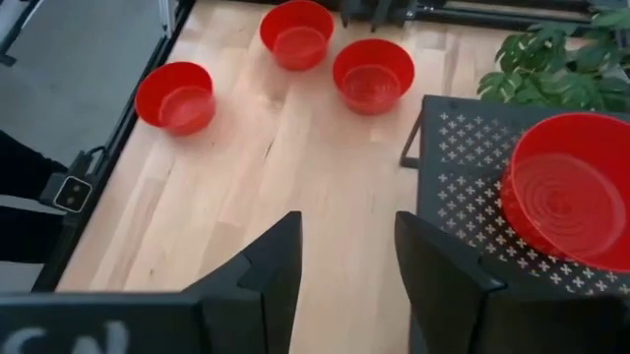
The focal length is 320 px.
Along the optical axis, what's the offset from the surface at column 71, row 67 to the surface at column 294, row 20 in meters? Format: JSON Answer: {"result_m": -1.124}
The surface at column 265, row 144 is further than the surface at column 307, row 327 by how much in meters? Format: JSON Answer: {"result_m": 0.115}
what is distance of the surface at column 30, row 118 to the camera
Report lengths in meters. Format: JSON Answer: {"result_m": 1.586}
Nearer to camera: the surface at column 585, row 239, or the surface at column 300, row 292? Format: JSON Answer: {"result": "surface at column 585, row 239"}
